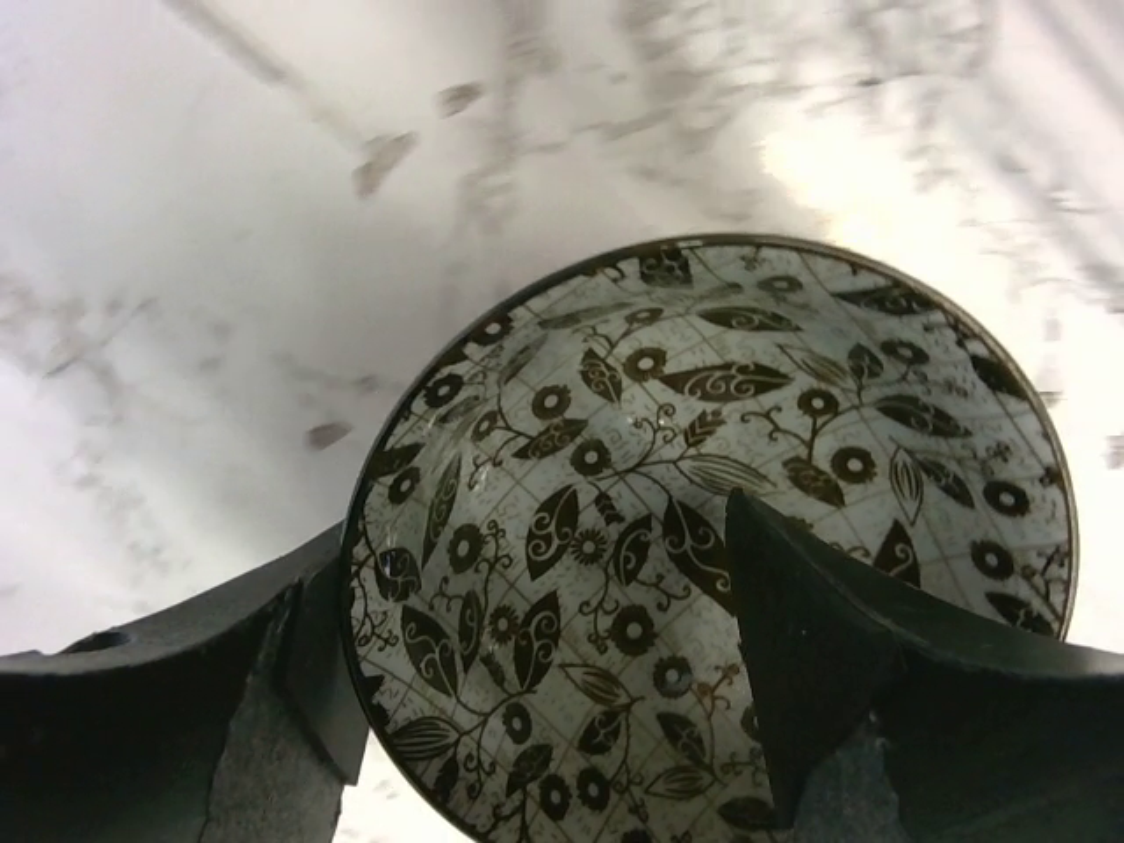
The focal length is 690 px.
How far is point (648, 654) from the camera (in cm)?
14.4
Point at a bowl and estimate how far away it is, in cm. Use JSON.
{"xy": [791, 404], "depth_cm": 13.5}
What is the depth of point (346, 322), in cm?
15.3
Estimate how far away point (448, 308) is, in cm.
15.3
